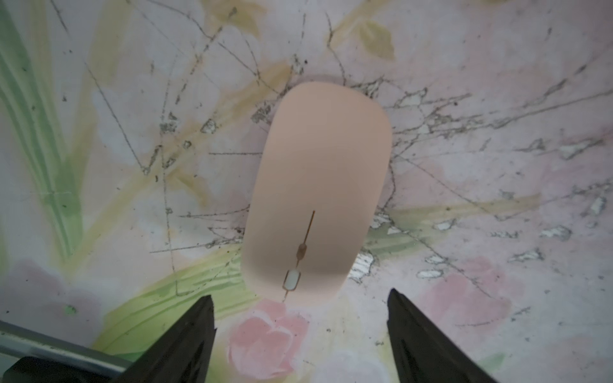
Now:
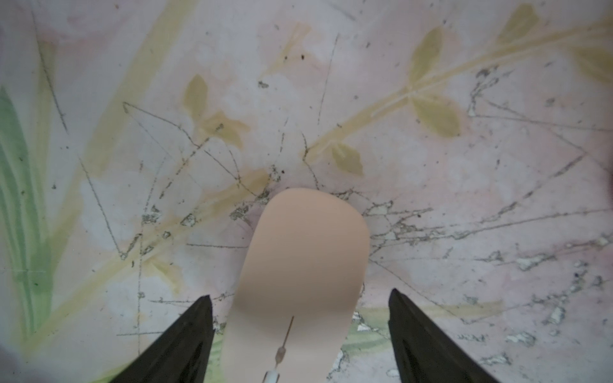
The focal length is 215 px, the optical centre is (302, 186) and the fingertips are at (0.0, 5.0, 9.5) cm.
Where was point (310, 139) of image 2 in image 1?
[335, 19]
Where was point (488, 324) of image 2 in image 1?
[522, 220]
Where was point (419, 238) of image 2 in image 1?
[454, 129]
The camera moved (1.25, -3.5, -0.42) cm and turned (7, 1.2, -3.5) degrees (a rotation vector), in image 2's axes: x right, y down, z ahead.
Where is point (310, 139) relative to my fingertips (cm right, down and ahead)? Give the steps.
Same point in image 1: (335, 19)
Lens distortion: small
Corrected for the turn = (335, 19) rotated by (-7, -1.2, 3.5) degrees = (336, 60)
Shift in y = 60 - 139 = -79 px
Pixels from centre = 60 - 186 = -126 px
Depth = (focal length * move down - pixels from centre * move ahead) / shift = (215 * (-3.5) - (-126) * (-0.42)) / (-79) = (-752.5 - 52.92) / (-79) = -805.42 / (-79) = 10.2 cm
Right of the camera = (x - centre x) * depth / focal length = (310 - 302) * 10.2 / 215 = 0.4 cm
Down from the camera = (y - centre y) * depth / focal length = (139 - 186) * 10.2 / 215 = -2.2 cm
From the fingertips = (right, down, depth) - fingertips = (0.4, -2.2, 10.2) - (0.0, 5.0, 9.5) = (0.4, -7.2, 0.7) cm
Between the fingers? no
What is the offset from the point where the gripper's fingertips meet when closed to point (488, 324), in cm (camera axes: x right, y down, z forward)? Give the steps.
Same point in image 1: (522, 220)
Lens distortion: small, but non-square pixels can throw off triangulation
Depth ≈ 12.4 cm
Right of the camera ≈ 10.7 cm
Down from the camera ≈ 7.5 cm
From the fingertips = (right, down, depth) - fingertips = (10.7, 7.5, 12.4) - (0.0, 5.0, 9.5) = (10.7, 2.5, 2.9) cm
Between the fingers? no
